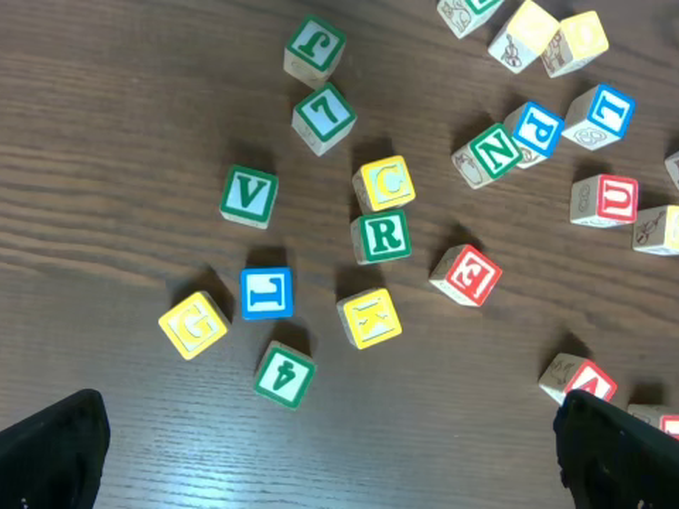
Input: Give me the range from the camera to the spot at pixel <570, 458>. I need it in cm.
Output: Around 8.8 cm.
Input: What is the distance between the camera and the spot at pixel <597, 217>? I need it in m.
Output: Estimated at 0.315 m.
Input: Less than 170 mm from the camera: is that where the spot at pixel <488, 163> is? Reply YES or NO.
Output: NO.
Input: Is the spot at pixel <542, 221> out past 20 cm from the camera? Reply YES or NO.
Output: YES.
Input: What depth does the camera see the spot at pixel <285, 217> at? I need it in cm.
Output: Depth: 31.1 cm.
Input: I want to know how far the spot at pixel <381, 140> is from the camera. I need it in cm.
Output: The camera is 32.5 cm from the spot at pixel <381, 140>.
